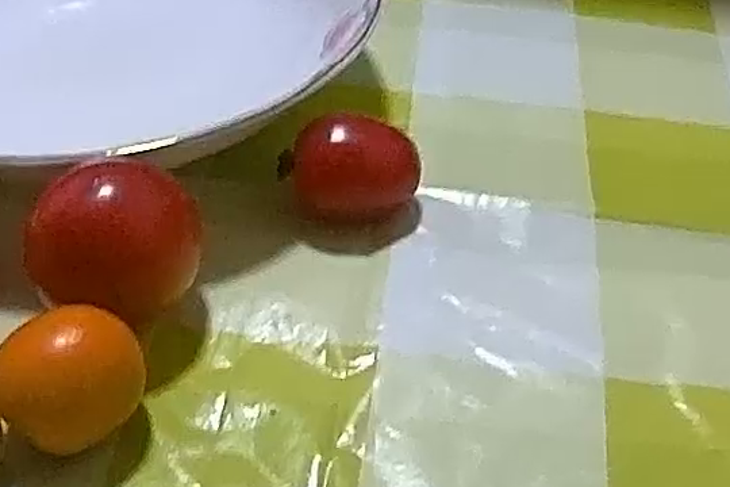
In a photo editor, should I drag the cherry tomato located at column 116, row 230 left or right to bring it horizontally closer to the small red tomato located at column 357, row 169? Right.
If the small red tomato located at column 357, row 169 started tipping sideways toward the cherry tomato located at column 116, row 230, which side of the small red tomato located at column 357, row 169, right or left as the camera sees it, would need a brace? Left.
